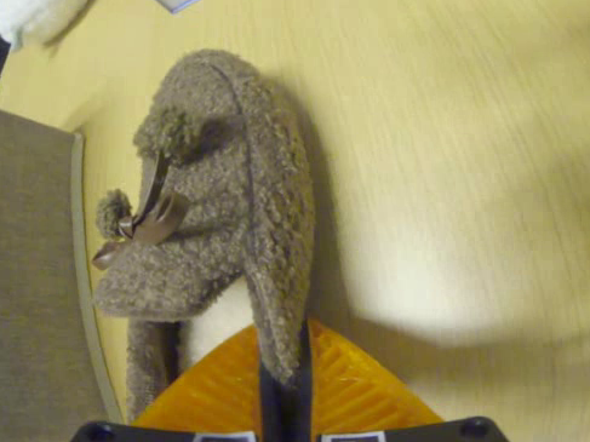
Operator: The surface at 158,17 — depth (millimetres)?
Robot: The depth is 253 millimetres.
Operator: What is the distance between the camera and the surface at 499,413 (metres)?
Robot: Its depth is about 0.128 metres.
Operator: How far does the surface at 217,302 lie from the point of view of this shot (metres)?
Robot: Estimated at 0.186 metres.
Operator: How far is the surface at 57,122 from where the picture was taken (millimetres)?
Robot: Close to 288 millimetres.
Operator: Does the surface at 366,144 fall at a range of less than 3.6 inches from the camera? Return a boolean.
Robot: False
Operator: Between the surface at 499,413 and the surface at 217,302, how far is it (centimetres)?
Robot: That's roughly 14.0 centimetres.
